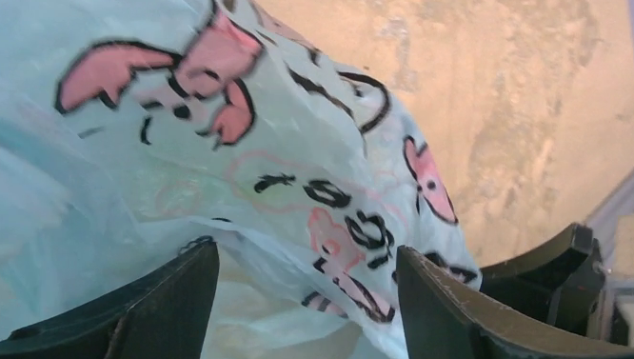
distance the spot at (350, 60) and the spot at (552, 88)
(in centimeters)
24.6 centimeters
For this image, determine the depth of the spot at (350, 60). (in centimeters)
28.8 centimeters
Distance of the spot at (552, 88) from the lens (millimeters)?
407 millimeters
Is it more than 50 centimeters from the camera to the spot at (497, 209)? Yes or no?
No
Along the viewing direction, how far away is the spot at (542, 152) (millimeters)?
407 millimeters
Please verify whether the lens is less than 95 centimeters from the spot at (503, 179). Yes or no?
Yes
